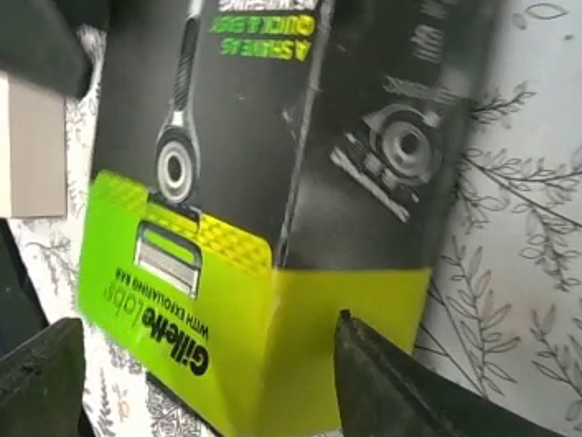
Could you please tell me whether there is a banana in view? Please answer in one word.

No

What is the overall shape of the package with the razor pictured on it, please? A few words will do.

A rectangular block

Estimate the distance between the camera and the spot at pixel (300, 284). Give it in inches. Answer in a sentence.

The spot at pixel (300, 284) is at a depth of 5.6 inches.

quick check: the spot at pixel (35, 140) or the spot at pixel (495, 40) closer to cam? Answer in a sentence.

In the depth comparison of the spot at pixel (35, 140) and the spot at pixel (495, 40), the closer one is the spot at pixel (495, 40).

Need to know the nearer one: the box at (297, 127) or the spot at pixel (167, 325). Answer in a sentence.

Measured from the camera, the closer of the box at (297, 127) and the spot at pixel (167, 325) is the box at (297, 127).

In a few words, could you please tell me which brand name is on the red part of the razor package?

That part is yellow-green, not red; it says GilletteLabs.

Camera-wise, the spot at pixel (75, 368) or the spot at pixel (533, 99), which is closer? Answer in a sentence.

Checking the spot at pixel (75, 368) against the spot at pixel (533, 99), the one with less depth is the spot at pixel (75, 368).

